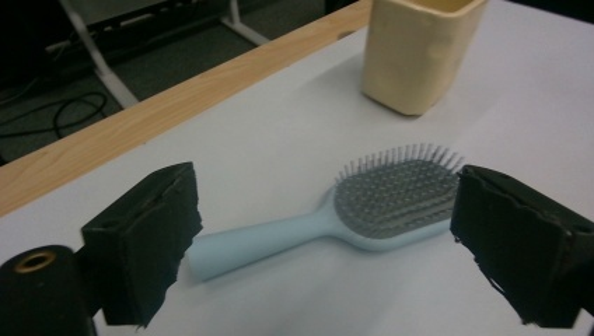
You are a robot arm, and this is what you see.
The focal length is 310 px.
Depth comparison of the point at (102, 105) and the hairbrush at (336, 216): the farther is the point at (102, 105).
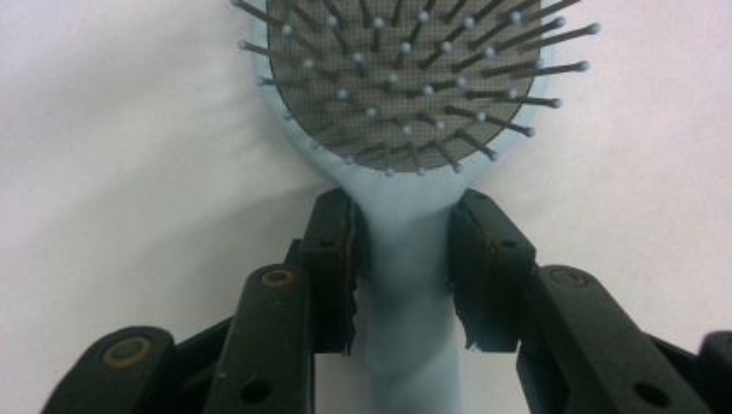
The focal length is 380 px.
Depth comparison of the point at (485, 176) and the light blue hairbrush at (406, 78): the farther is the point at (485, 176).
